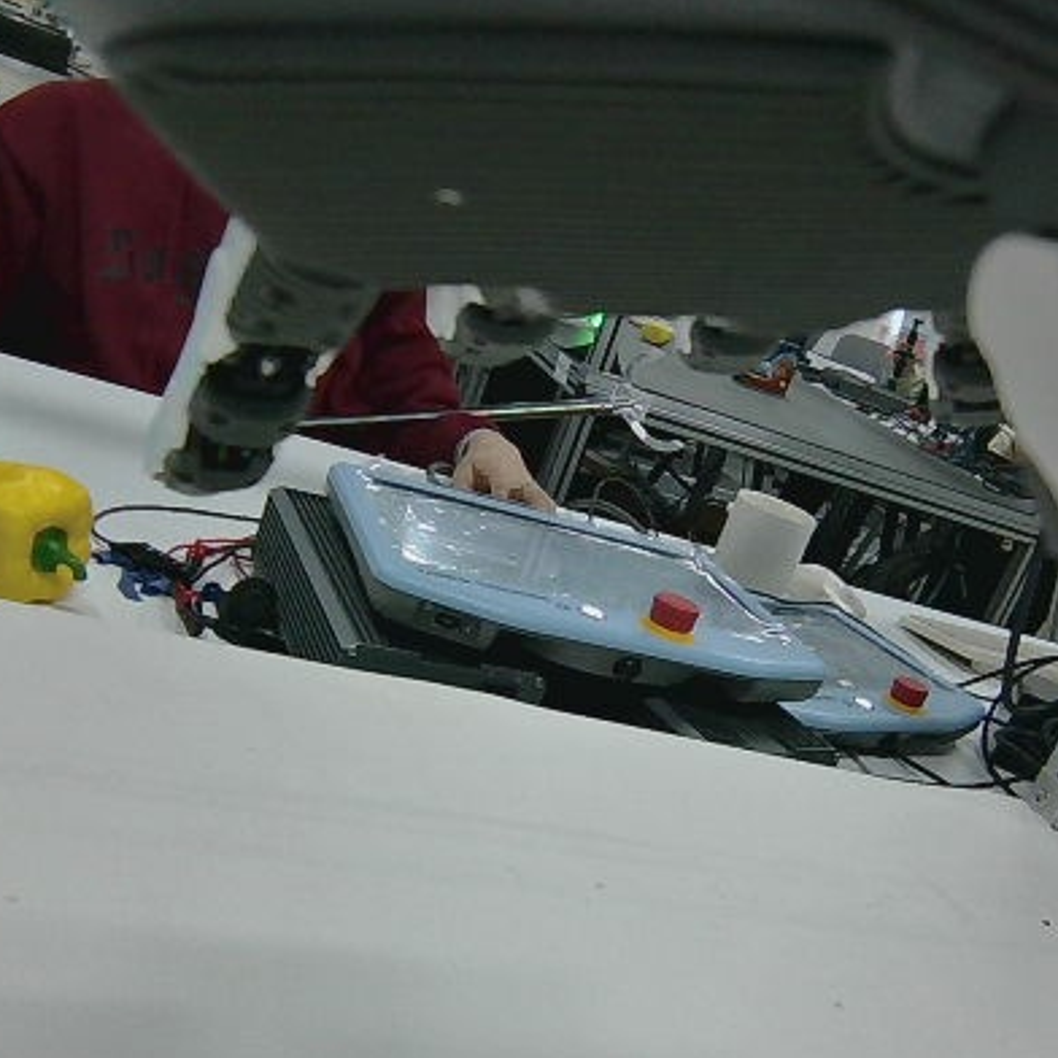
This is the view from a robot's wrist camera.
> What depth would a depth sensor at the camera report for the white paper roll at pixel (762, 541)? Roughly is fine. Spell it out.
one hundred twenty-three centimetres
